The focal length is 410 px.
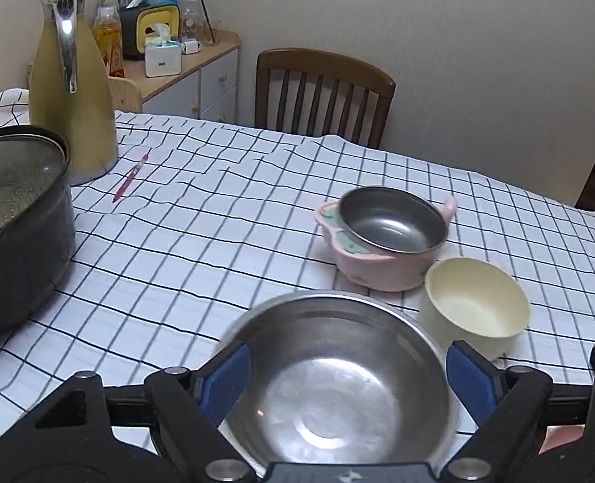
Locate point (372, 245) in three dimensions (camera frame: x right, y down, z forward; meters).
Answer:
(0.074, 0.004, 0.403)

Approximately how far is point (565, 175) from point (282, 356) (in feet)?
4.551

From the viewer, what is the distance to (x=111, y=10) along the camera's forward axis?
2.465 feet

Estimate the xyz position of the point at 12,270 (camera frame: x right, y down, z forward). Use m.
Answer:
(-0.264, 0.025, 0.314)

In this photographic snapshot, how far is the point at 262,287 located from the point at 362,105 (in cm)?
95.2

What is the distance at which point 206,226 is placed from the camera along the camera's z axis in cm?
52.2

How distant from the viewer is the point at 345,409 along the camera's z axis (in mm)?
336

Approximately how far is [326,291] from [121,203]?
0.337m

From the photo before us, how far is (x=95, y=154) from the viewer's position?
1.897ft

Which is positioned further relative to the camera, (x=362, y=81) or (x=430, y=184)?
(x=362, y=81)

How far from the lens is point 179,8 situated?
3.727 ft

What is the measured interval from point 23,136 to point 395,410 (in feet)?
1.709

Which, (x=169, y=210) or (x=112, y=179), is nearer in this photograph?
(x=169, y=210)

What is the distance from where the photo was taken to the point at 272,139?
72.8cm

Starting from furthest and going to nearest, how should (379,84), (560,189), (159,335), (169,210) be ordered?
(560,189) > (379,84) > (169,210) > (159,335)

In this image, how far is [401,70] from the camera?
3.984ft

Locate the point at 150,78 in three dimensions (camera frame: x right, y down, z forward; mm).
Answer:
(-363, -391, 902)

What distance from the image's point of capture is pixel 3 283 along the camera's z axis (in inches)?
12.09

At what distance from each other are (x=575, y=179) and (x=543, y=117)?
294 millimetres

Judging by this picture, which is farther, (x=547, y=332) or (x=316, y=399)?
(x=547, y=332)

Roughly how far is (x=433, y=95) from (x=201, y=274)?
1.084m

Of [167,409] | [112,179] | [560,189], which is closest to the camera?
[167,409]

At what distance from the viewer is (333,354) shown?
1.231 ft
